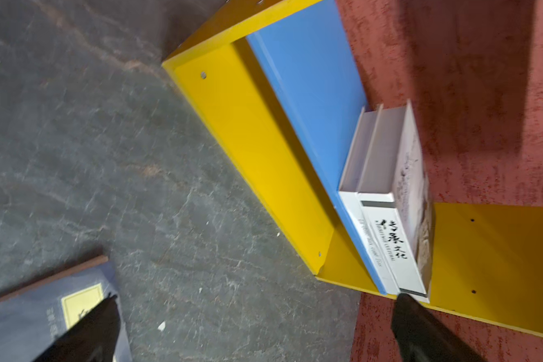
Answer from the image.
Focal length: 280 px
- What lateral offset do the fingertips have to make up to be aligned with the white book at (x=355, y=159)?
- I'd say 6 inches to the right.
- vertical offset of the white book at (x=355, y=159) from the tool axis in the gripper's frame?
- The TCP, moving up or down in the gripper's own frame to center on the white book at (x=355, y=159), needs to go 4 inches down.
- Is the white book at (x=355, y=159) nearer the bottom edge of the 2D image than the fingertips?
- No.
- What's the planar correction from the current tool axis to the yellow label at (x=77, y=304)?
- The gripper should go 6 inches to the left and 5 inches down.
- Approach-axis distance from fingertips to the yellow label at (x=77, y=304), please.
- 4 inches along the approach axis.
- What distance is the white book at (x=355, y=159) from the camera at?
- Its depth is about 15 inches.
